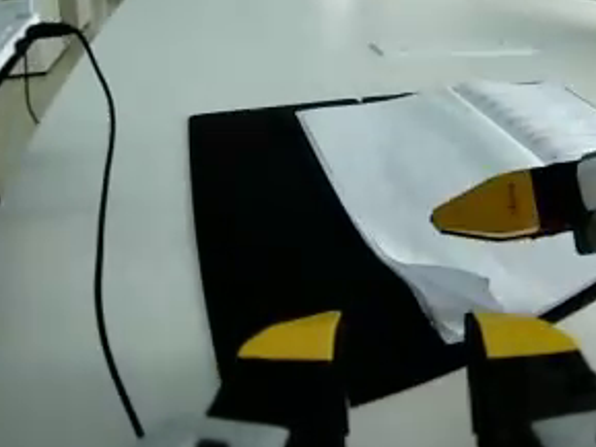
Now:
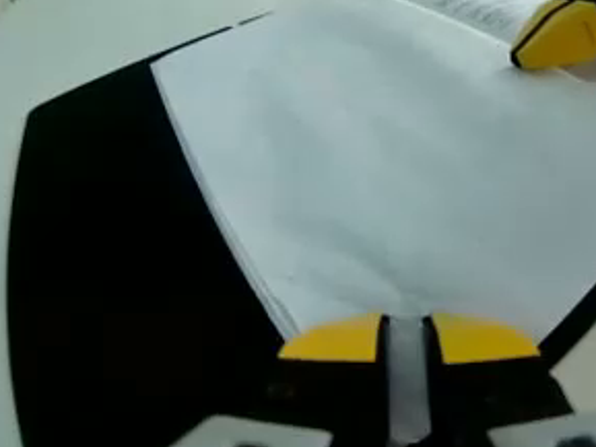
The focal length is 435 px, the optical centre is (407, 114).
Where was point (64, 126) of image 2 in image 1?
[228, 141]
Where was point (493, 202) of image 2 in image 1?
[514, 258]
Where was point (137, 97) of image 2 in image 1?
[289, 137]
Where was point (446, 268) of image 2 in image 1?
[483, 284]
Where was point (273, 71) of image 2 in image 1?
[391, 147]
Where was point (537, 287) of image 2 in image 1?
[527, 303]
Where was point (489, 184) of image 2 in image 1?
[514, 248]
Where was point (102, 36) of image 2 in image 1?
[242, 70]
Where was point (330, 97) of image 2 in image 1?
[430, 176]
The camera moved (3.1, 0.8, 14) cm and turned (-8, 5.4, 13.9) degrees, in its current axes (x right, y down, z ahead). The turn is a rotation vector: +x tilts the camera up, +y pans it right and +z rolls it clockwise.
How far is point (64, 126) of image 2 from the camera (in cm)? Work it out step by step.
In image 1: (228, 141)
Lens distortion: too large to triangulate
Estimated depth ~ 22.0 cm
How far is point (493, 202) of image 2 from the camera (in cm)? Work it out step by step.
In image 1: (514, 258)
Lens distortion: too large to triangulate
Estimated depth ~ 16.1 cm
